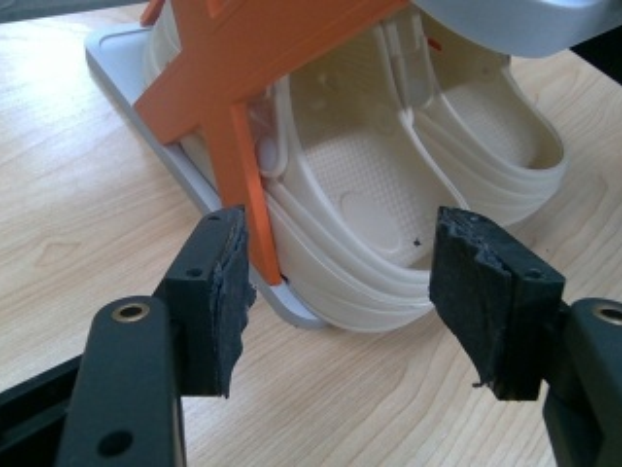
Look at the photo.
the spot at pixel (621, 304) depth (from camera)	7.0 cm
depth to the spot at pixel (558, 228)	32.2 cm
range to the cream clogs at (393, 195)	22.1 cm
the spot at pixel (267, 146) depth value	18.6 cm
